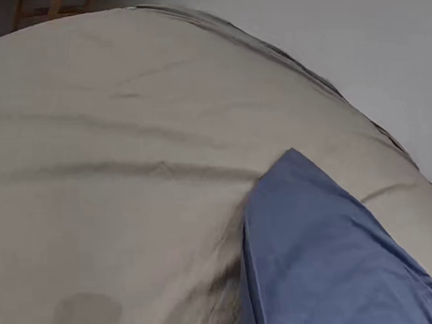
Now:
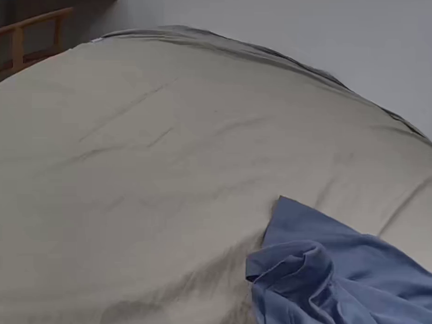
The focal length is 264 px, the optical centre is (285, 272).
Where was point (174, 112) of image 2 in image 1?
[194, 83]
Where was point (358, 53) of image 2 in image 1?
[359, 68]
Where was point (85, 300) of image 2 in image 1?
[110, 190]
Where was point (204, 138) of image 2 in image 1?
[217, 107]
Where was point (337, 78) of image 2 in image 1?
[336, 87]
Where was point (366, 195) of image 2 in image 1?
[341, 179]
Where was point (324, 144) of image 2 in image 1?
[313, 135]
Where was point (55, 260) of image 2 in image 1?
[89, 160]
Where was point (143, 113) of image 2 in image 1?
[170, 78]
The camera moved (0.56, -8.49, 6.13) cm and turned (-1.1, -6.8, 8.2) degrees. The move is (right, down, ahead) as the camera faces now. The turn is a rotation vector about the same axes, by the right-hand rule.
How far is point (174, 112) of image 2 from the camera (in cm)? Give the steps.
Match in image 1: (194, 83)
Lens distortion: too large to triangulate
Depth by eye ≈ 35.4 cm
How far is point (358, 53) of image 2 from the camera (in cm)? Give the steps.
Match in image 1: (359, 68)
Lens distortion: too large to triangulate
Depth by eye ≈ 78.5 cm
